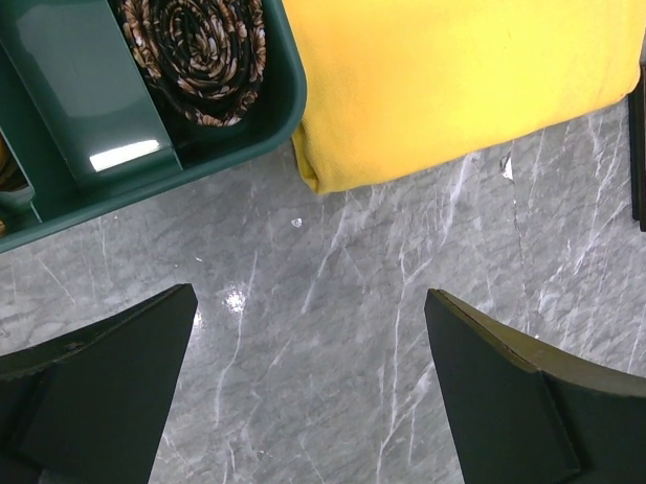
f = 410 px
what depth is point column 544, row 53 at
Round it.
0.28 metres.
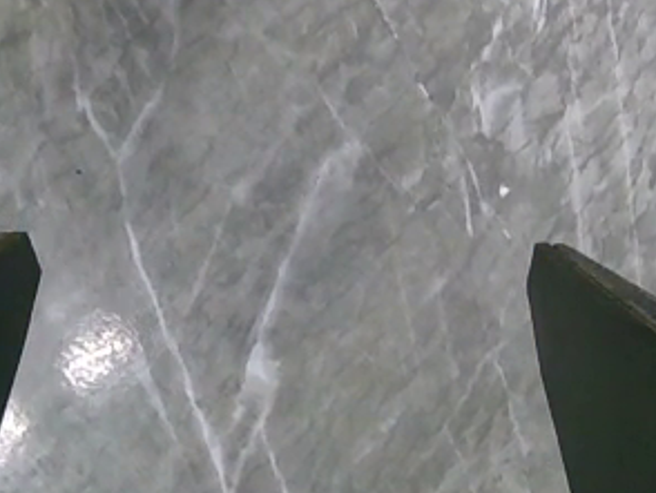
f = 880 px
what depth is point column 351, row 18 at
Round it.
0.32 metres.
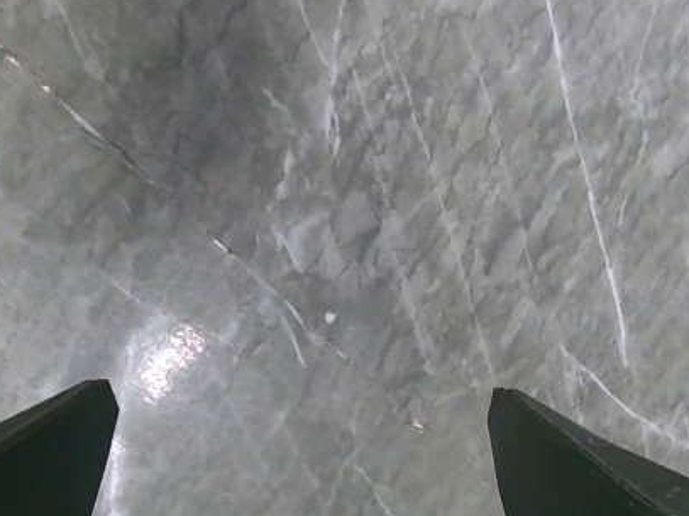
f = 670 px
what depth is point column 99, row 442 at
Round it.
0.14 metres.
